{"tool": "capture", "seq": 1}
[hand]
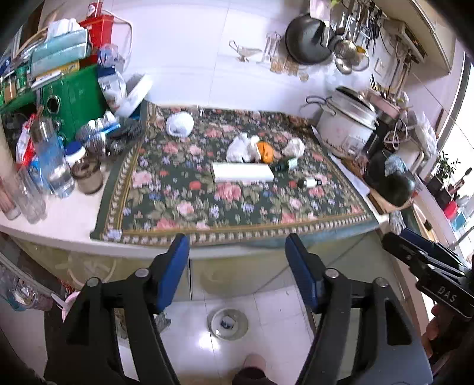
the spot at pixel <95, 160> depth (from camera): 30.1 cm
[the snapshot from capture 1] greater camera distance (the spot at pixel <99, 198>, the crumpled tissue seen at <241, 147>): the crumpled tissue seen at <241, 147>
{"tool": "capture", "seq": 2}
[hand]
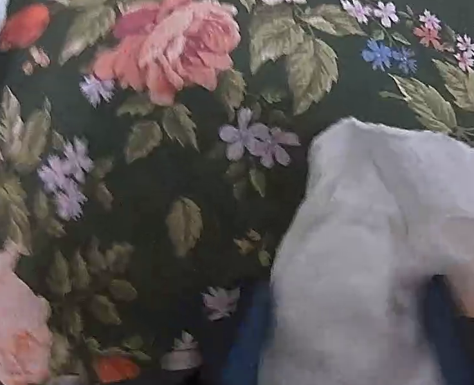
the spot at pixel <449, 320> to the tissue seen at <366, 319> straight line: 2.3 cm
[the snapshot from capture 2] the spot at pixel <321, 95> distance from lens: 14.2 cm
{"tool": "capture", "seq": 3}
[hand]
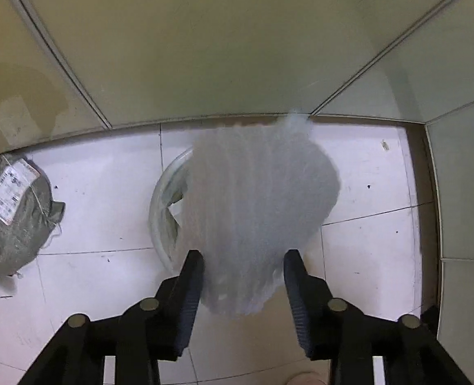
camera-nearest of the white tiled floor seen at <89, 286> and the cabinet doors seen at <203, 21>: the cabinet doors
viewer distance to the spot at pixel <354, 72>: 29.2 cm
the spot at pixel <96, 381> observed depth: 4.9 cm
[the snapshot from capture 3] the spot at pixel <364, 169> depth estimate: 47.6 cm
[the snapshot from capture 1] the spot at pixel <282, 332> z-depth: 77.5 cm
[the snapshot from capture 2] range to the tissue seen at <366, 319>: 9.8 cm
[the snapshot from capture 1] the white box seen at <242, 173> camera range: 43.8 cm
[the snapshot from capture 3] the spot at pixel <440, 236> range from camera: 44.3 cm
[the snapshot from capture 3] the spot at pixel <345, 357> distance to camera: 5.1 cm
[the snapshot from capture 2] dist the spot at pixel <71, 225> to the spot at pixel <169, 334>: 4.8 cm
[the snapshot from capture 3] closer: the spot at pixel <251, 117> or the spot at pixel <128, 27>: the spot at pixel <128, 27>
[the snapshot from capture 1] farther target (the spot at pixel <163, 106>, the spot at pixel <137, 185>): the spot at pixel <163, 106>
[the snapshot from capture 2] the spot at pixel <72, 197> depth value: 12.8 cm
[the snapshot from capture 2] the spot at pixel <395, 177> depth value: 10.5 cm
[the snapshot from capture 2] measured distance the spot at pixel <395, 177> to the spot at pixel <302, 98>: 5.2 cm
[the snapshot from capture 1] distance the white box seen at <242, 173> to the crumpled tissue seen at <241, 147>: 9.5 cm
